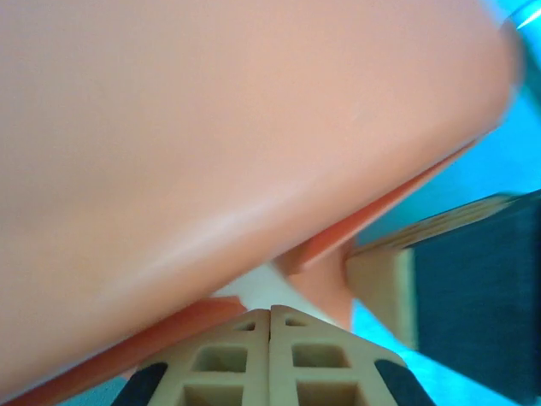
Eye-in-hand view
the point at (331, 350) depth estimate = 0.072m
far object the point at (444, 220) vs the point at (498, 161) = the point at (498, 161)
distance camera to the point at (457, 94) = 0.081m
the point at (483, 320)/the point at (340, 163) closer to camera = the point at (340, 163)
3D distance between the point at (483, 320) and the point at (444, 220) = 0.040m
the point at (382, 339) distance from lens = 0.153m
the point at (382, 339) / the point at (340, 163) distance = 0.120m
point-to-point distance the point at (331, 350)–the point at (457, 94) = 0.067m
